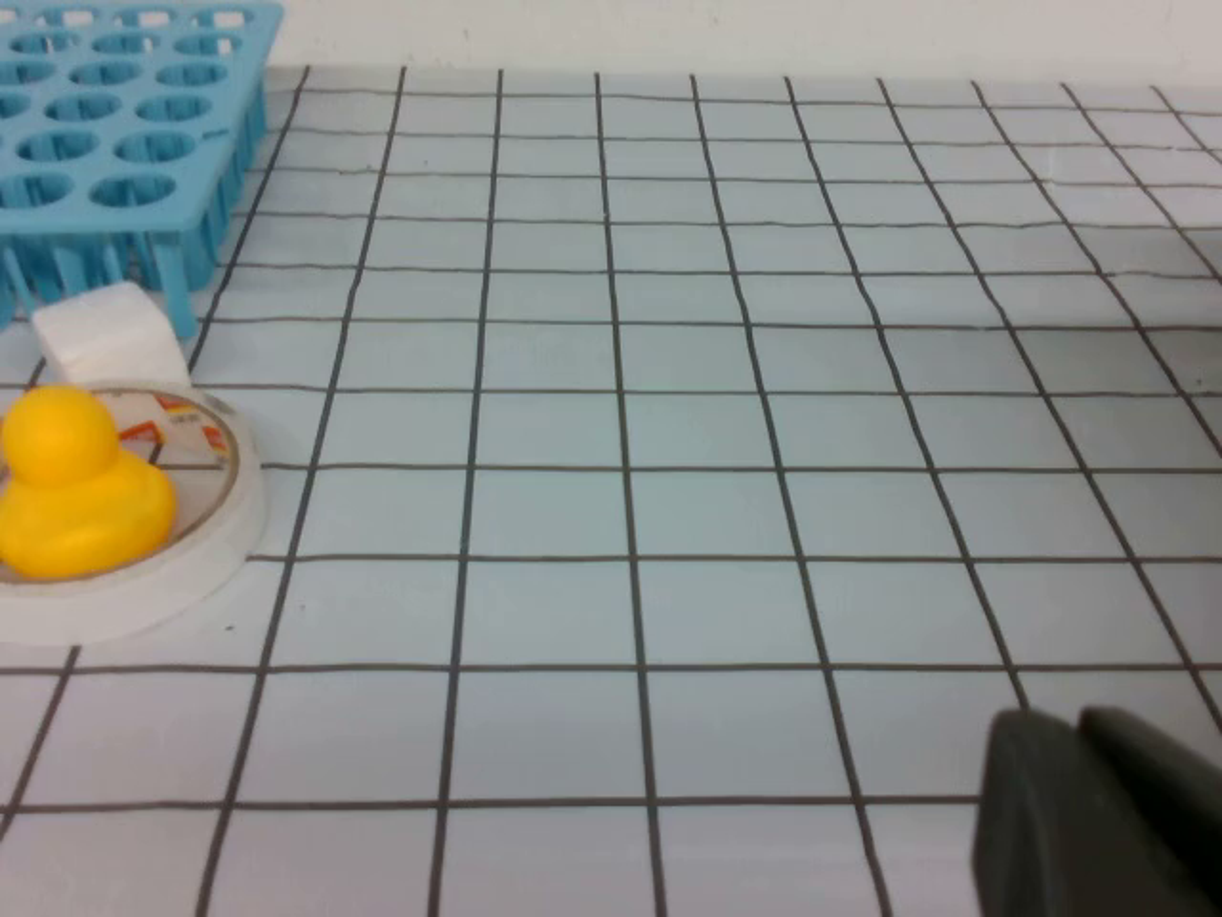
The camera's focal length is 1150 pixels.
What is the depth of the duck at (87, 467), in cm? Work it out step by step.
True span ≈ 4.8 cm
Opposite edges: (87, 392), (87, 574)
Span in the image = 574 - 392 = 182 px
Distance from the camera = focal length * true span / span in the image = 1150 * 4.8 / 182 = 30.3 cm
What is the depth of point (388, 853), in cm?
25.1
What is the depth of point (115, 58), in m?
0.43
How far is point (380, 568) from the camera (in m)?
0.31
